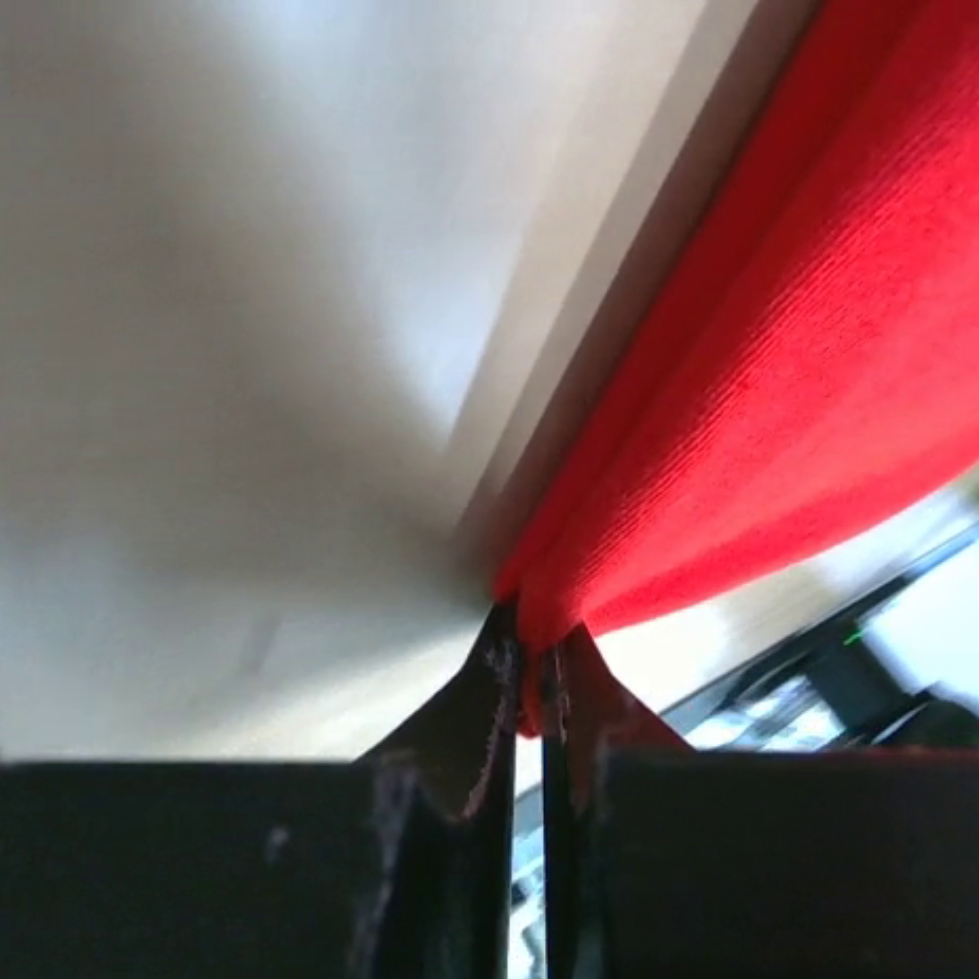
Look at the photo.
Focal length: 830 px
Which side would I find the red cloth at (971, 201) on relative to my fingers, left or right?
The red cloth at (971, 201)? right.

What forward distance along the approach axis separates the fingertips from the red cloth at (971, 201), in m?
Roughly 0.034m.

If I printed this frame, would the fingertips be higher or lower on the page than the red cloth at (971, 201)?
In the frame, the fingertips appear lower than the red cloth at (971, 201).

